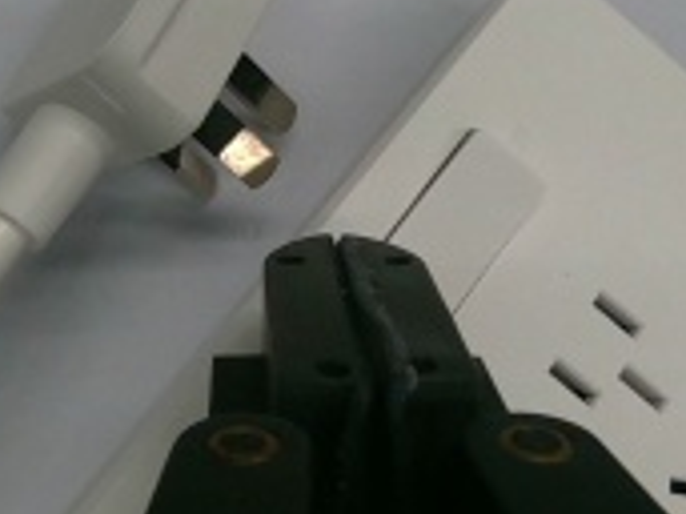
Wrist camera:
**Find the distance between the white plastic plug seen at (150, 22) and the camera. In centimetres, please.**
I'd say 10.7 centimetres.

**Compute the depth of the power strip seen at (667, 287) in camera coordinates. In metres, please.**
Maybe 0.134 metres.

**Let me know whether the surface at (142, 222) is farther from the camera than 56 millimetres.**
Yes.

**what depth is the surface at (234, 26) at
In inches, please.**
Around 4.6 inches.

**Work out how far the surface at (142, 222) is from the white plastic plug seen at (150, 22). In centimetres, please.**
I'd say 4.0 centimetres.

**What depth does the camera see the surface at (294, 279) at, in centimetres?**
Close to 9.5 centimetres.

